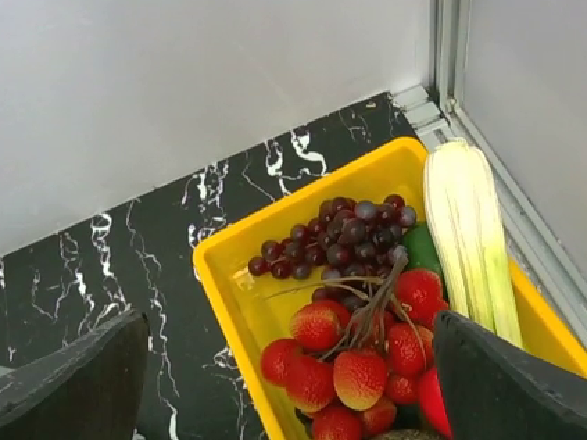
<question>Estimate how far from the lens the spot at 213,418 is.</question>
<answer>500 millimetres.</answer>
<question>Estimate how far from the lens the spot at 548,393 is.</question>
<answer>86 millimetres.</answer>
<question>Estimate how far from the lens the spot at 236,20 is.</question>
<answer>518 millimetres.</answer>
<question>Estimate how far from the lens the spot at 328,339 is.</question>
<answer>389 millimetres.</answer>
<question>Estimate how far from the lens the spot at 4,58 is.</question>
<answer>469 millimetres.</answer>
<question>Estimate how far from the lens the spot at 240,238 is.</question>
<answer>533 millimetres.</answer>
